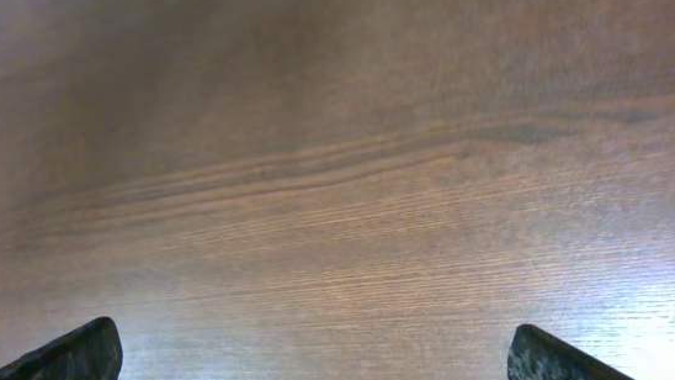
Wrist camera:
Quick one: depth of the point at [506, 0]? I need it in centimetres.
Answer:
Close to 25.0 centimetres.
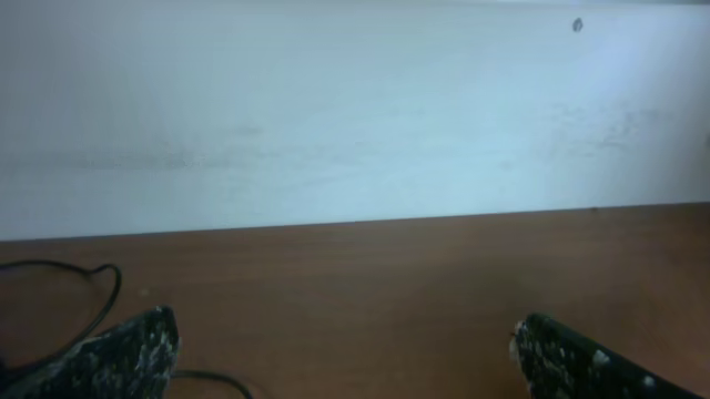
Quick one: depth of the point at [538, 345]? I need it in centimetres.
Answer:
Close to 8.8 centimetres.
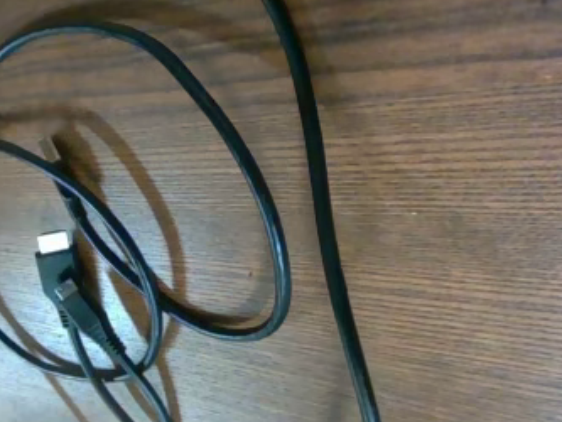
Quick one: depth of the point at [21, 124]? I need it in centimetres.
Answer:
Close to 25.4 centimetres.
